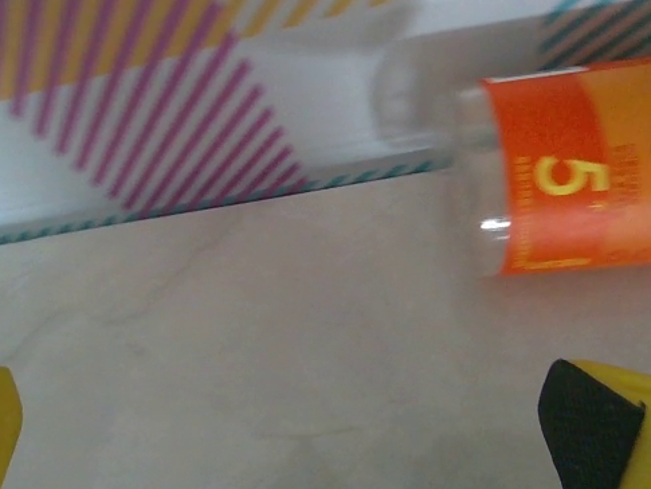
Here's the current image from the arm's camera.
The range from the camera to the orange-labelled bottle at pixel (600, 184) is 12.5 cm.
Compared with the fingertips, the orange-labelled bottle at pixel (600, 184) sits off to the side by 7.7 cm right.
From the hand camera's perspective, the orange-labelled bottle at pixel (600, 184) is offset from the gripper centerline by 1.9 cm up.
